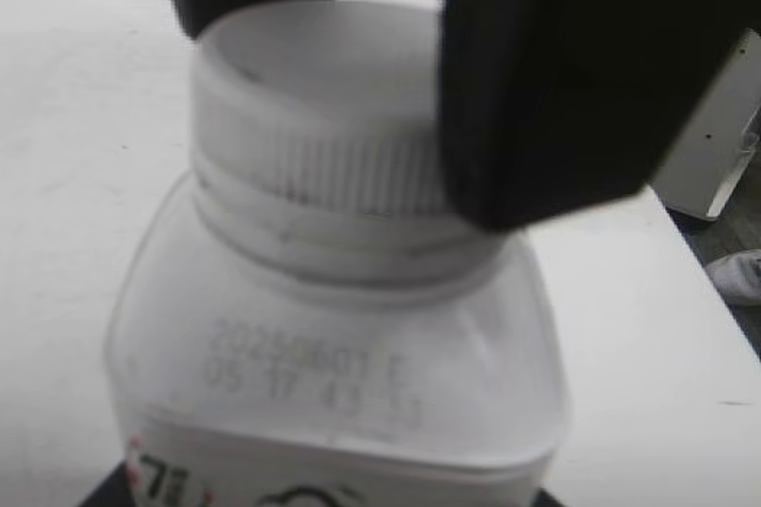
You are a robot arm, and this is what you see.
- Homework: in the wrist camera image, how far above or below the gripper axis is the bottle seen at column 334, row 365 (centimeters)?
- 3.9 cm up
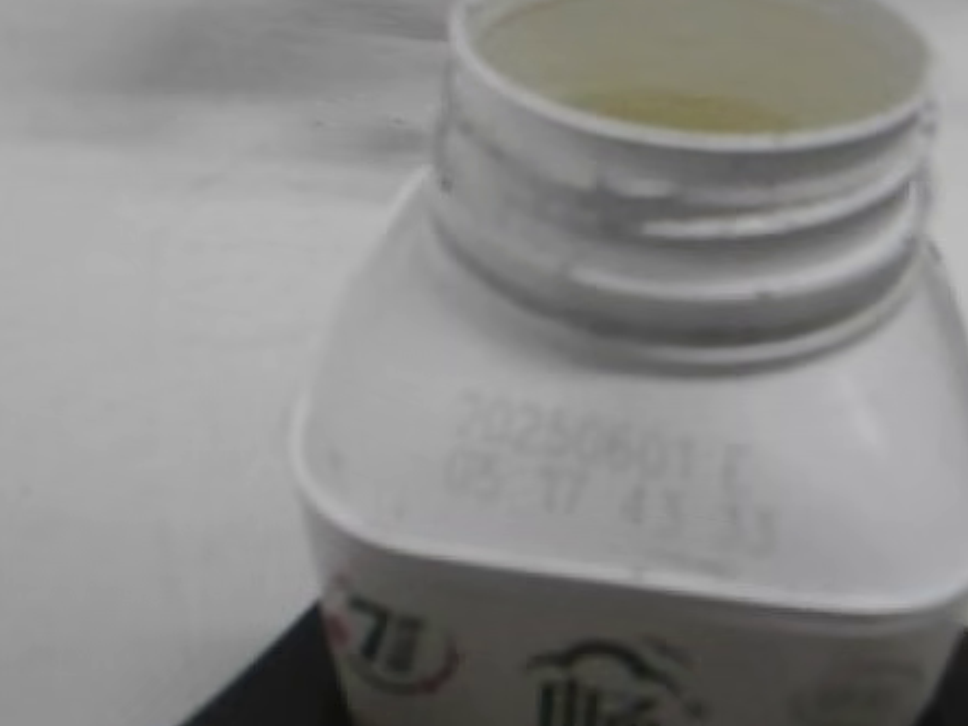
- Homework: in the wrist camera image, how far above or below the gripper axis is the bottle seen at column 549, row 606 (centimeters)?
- 2.9 cm up
